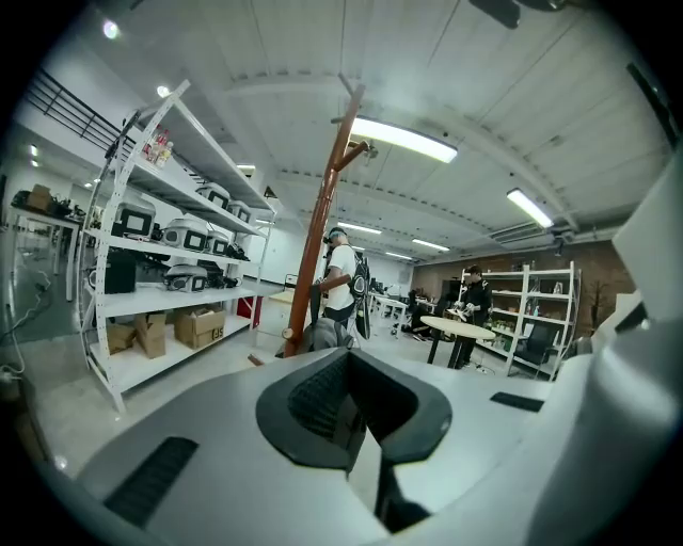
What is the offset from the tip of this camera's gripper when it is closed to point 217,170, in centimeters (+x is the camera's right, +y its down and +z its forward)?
(-122.5, -102.2, 102.9)

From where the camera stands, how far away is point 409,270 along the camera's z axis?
5366 millimetres

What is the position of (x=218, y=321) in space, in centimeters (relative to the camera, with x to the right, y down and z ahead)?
(-124.5, 49.2, 130.4)

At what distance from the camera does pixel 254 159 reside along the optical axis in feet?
6.478

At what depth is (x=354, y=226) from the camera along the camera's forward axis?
14.010 feet

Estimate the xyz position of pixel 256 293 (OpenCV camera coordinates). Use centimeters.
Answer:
(-127.4, 32.1, 213.7)

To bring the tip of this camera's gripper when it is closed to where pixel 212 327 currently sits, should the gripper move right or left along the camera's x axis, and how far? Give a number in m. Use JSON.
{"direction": "left", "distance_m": 1.260}

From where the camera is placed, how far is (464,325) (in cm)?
174.9

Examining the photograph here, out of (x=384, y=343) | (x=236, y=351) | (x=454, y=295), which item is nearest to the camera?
(x=236, y=351)

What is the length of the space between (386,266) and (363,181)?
321.5cm

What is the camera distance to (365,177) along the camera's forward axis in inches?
102.61

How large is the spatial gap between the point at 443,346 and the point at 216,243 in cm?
428.6

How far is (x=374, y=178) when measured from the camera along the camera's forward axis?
2574 mm

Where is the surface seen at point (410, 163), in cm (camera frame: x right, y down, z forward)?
(94.0, -156.3, 197.9)

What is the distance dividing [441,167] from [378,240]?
10.770ft

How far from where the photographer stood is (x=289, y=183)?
3.071m

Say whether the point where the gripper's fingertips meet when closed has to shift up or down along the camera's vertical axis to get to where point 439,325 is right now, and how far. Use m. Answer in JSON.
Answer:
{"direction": "down", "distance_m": 0.566}

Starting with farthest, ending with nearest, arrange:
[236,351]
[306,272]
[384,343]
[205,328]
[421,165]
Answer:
[384,343] → [421,165] → [236,351] → [205,328] → [306,272]

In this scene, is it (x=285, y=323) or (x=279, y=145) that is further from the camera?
(x=285, y=323)

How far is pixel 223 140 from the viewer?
207.4 centimetres

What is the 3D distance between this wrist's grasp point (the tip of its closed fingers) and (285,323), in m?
3.035

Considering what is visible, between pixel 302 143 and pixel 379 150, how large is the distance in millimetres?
1136

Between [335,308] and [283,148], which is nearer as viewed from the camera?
[335,308]

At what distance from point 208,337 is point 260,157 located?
2604 millimetres

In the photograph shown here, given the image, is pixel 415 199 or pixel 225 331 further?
pixel 415 199

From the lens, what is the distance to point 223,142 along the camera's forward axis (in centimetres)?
212.0

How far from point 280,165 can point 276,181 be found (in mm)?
366
